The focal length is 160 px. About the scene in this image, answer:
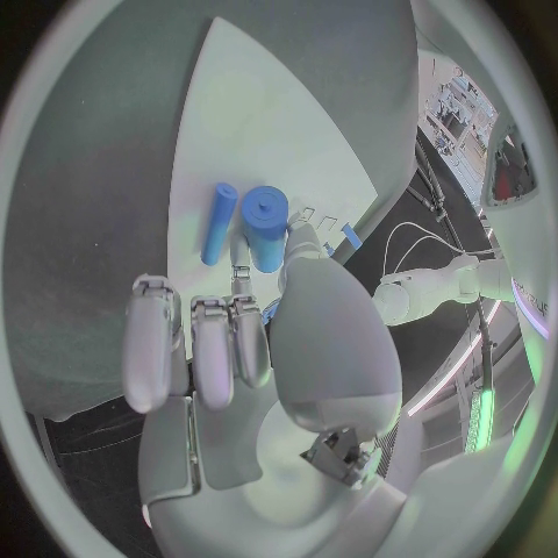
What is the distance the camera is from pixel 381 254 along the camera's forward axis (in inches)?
25.14

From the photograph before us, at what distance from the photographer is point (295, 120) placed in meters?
0.08

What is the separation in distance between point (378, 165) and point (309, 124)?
0.19m

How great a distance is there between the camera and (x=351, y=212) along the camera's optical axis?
0.26 m

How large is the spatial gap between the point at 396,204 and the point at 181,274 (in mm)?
821

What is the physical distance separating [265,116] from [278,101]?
0.01 meters

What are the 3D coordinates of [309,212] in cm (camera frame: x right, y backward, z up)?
(3.6, -14.8, 5.3)

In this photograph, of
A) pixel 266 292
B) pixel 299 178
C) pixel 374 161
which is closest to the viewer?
pixel 299 178

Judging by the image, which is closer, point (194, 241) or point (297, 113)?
point (297, 113)

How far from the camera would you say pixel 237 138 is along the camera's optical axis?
7.2cm

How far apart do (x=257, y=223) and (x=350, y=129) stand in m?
0.12

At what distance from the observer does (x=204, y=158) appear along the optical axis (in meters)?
0.07

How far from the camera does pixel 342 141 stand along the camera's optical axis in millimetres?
116

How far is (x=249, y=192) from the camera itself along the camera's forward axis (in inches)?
4.11

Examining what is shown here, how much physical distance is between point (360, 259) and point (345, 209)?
0.57 m

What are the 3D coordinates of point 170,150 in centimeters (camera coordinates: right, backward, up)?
(-5.0, -5.7, 5.0)

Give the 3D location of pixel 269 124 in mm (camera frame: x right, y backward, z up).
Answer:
(-2, -75, 72)

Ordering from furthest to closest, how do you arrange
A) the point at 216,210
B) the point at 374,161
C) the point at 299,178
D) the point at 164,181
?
1. the point at 374,161
2. the point at 299,178
3. the point at 216,210
4. the point at 164,181

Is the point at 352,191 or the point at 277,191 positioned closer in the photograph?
the point at 277,191

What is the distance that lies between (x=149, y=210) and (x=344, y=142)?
0.540ft

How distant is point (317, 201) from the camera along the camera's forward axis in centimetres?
16.8

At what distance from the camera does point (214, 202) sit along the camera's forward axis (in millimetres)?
88

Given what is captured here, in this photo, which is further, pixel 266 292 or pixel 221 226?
pixel 266 292
